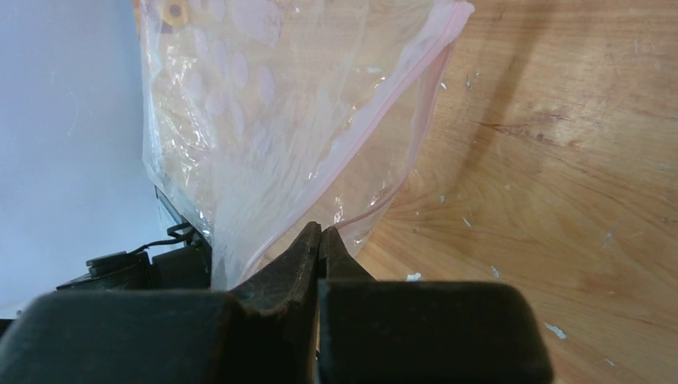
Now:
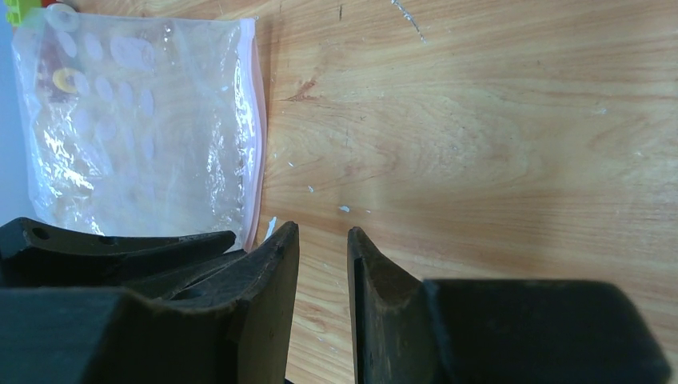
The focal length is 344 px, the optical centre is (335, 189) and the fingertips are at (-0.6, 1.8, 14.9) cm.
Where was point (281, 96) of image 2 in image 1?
[480, 116]
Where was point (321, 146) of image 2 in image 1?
[541, 225]
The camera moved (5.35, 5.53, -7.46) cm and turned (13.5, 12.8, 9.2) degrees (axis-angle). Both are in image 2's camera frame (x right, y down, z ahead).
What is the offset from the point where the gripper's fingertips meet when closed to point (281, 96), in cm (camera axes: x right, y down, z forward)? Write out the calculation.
Same point in image 1: (480, 116)
Lens distortion: small
Without the rotation = (480, 116) rotated by (-13.5, -12.8, -9.2) degrees = (388, 186)
Shift in x = 388 - 281 = 107 px
Pixels from centre = 388 - 335 = 53 px
Depth = (focal length * move right - pixels from centre * move ahead) / shift = (344 * 5.35 - 53 * (-7.46)) / 107 = (1840.4 - (-395.38)) / 107 = 2235.78 / 107 = 20.9 cm
Right of the camera = (x - centre x) * depth / focal length = (281 - 335) * 20.9 / 344 = -3.3 cm
Down from the camera = (y - centre y) * depth / focal length = (96 - 189) * 20.9 / 344 = -5.7 cm
Offset = (right, down, depth) - fingertips = (-3.3, -5.7, 20.9) - (-0.6, 1.8, 14.9) = (-2.7, -7.5, 6.0) cm
Between the fingers? no
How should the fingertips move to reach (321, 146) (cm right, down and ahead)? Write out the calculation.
Same point in image 1: (541, 225)
Lens distortion: small
Without the rotation = (541, 225) rotated by (-13.5, -12.8, -9.2) degrees = (463, 276)
Shift in x = 463 - 321 = 142 px
Pixels from centre = 463 - 335 = 128 px
Depth = (focal length * move right - pixels from centre * move ahead) / shift = (344 * 5.35 - 128 * (-7.46)) / 142 = (1840.4 - (-954.88)) / 142 = 2795.28 / 142 = 19.7 cm
Right of the camera = (x - centre x) * depth / focal length = (321 - 335) * 19.7 / 344 = -0.8 cm
Down from the camera = (y - centre y) * depth / focal length = (146 - 189) * 19.7 / 344 = -2.5 cm
Offset = (right, down, depth) - fingertips = (-0.8, -2.5, 19.7) - (-0.6, 1.8, 14.9) = (-0.2, -4.3, 4.8) cm
Between the fingers? no
